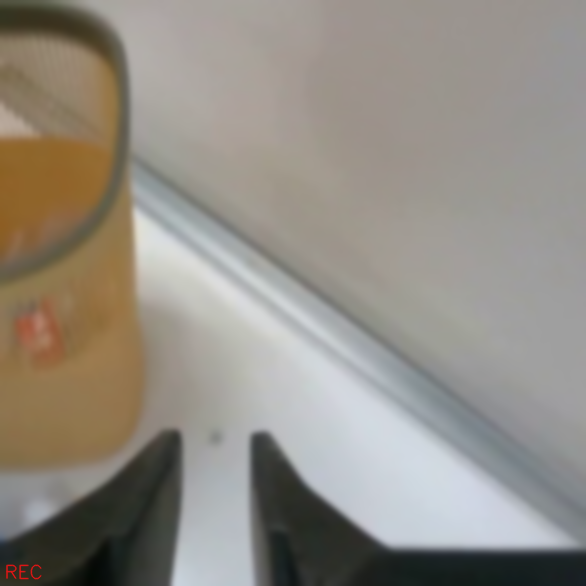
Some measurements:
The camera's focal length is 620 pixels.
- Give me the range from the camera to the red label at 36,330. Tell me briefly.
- The camera is 34.8 centimetres from the red label at 36,330.
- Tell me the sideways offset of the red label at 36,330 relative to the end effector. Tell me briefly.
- For the red label at 36,330: 10.9 centimetres left.
